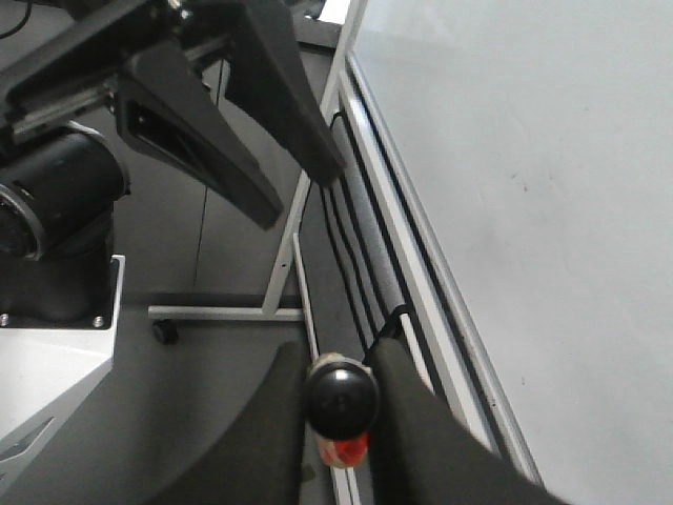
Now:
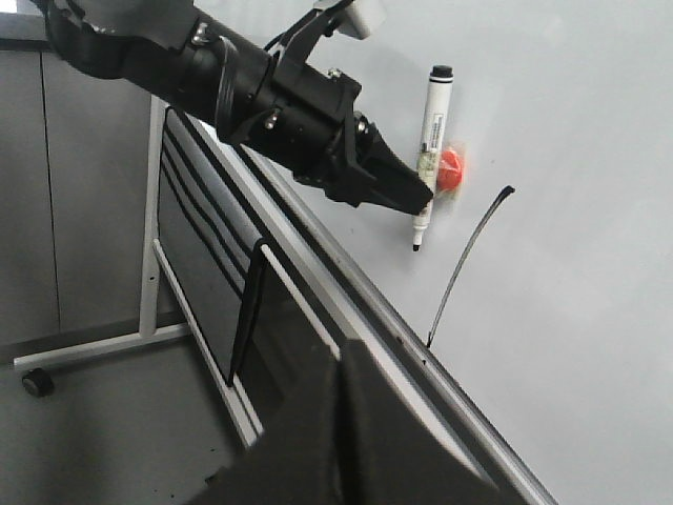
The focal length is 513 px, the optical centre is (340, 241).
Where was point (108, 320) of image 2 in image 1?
[237, 291]
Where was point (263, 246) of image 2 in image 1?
[403, 315]
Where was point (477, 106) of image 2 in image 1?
out of view
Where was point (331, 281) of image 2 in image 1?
[476, 414]
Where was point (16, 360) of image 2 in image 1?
[150, 308]
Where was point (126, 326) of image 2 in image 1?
[252, 299]
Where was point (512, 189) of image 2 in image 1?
out of view
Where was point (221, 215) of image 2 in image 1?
[365, 255]
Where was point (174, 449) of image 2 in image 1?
hidden
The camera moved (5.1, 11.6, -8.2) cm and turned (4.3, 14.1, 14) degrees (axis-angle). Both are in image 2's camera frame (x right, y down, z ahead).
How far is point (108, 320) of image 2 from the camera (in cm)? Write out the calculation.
In image 1: (237, 291)
Lens distortion: small
Corrected for the turn = (237, 291) rotated by (-4.3, -14.1, -14) degrees = (117, 378)
Disparity in y = 378 - 320 = 58 px
Pixels from centre = 378 - 241 = 137 px
Depth = (focal length * move down - pixels from centre * move ahead) / disparity = (513 * 11.6 - 137 * (-8.2)) / 58 = (5950.8 - (-1123.4)) / 58 = 7074.2 / 58 = 122.0 cm
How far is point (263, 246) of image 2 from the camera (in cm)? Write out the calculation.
In image 1: (403, 315)
Lens distortion: small
Corrected for the turn = (403, 315) rotated by (-4.3, -14.1, -14) degrees = (298, 352)
Disparity in y = 352 - 246 = 106 px
Pixels from centre = 352 - 241 = 111 px
Depth = (focal length * move down - pixels from centre * move ahead) / disparity = (513 * 11.6 - 111 * (-8.2)) / 106 = (5950.8 - (-910.2)) / 106 = 6861 / 106 = 64.7 cm
